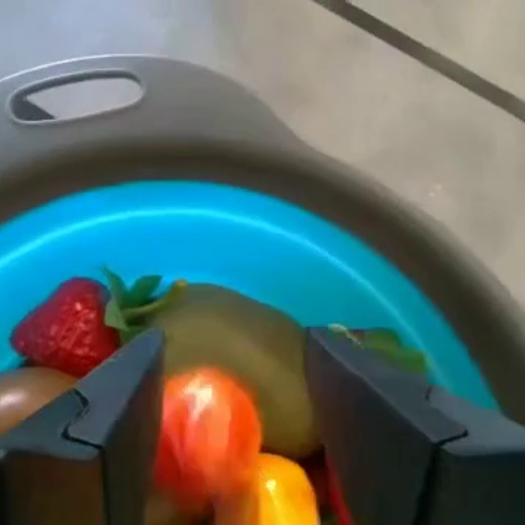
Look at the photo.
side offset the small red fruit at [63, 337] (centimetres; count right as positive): -4.7
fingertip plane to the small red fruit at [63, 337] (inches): 0.7
